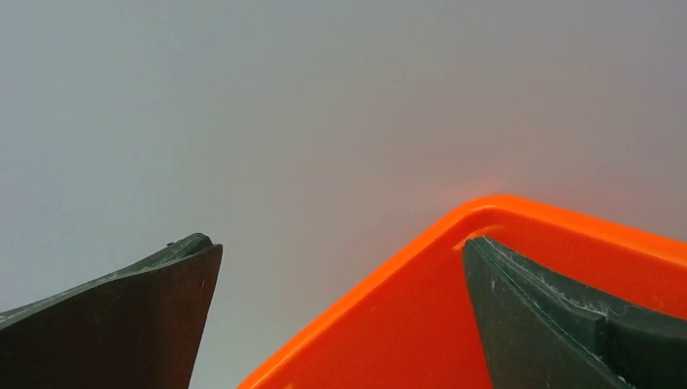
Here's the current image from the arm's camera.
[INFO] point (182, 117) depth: 41 cm.
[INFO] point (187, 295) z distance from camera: 12 cm.
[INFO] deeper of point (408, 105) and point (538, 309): Point (408, 105).
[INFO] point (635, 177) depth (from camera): 35 cm.
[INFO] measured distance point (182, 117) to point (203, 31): 9 cm.
